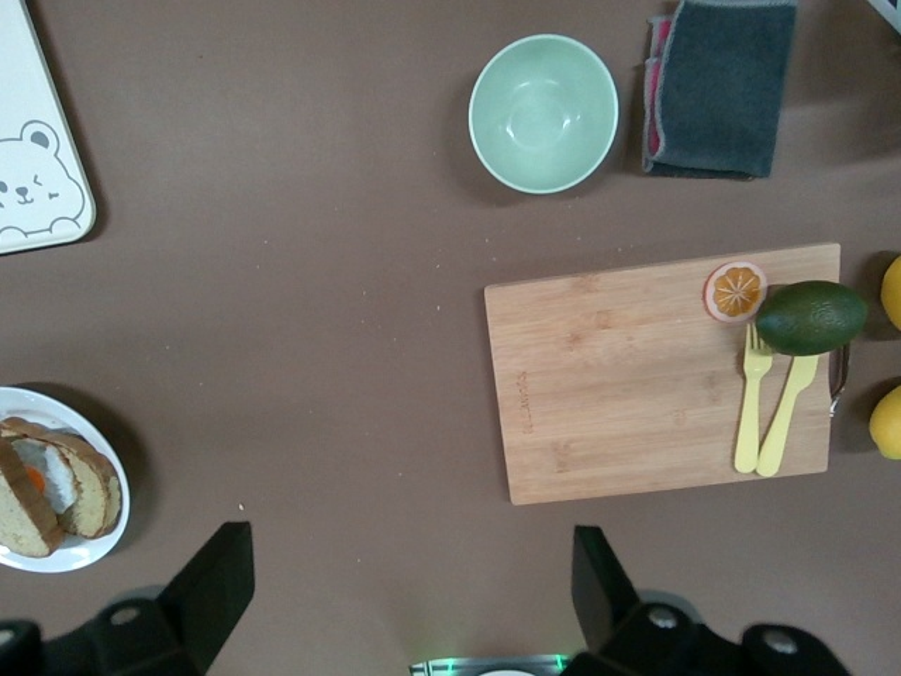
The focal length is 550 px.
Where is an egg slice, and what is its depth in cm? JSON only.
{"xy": [51, 475], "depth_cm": 56.8}
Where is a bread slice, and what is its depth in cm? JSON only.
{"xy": [30, 527], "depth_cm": 55.5}
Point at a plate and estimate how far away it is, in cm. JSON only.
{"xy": [35, 407], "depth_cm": 56.7}
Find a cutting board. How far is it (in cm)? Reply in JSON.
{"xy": [617, 373], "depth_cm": 53.6}
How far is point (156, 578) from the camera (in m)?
0.650
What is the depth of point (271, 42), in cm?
47.8
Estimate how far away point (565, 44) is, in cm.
42.3
